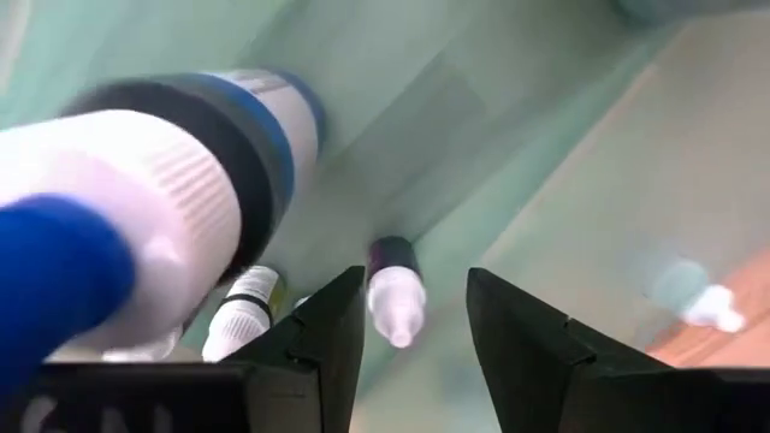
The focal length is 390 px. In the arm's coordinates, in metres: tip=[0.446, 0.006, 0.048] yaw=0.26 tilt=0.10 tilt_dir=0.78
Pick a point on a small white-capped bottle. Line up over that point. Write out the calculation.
Small white-capped bottle: pixel (397, 290)
Spot straight below the gripper: (416, 267)
Error right in the image ≈ -0.007 m
Error up in the image ≈ -0.003 m
Image right, in the arm's axes = (cos(yaw), sin(yaw)) = (cos(0.26), sin(0.26)) = (0.966, 0.257)
Image up, in the arm's axes = (-sin(yaw), cos(yaw)) = (-0.257, 0.966)
Move = error right × image right + error up × image up = -0.007 × (0.966, 0.257) + (-0.003) × (-0.257, 0.966) = (-0.006, -0.005) m
New position = tip + move = (0.446, 0.006) + (-0.006, -0.005) = (0.440, 0.001) m
Distance to move = √((-0.006)² + (-0.005)²) = 0.008 m
Lined up before moving (within 0.02 m)? 0.008 < 0.02, so yes
